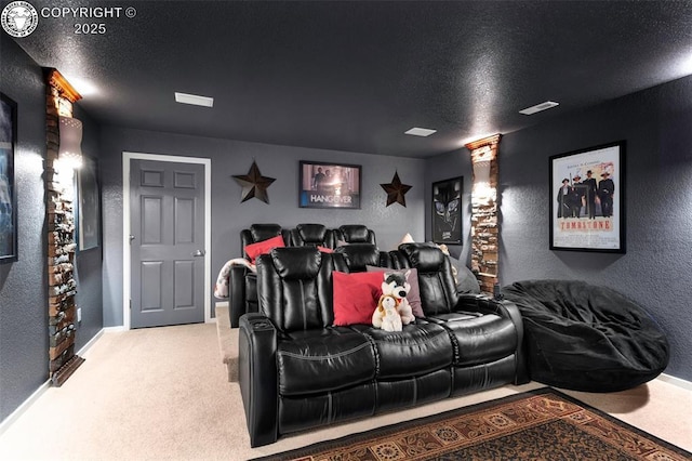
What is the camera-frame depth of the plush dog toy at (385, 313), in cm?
240.7
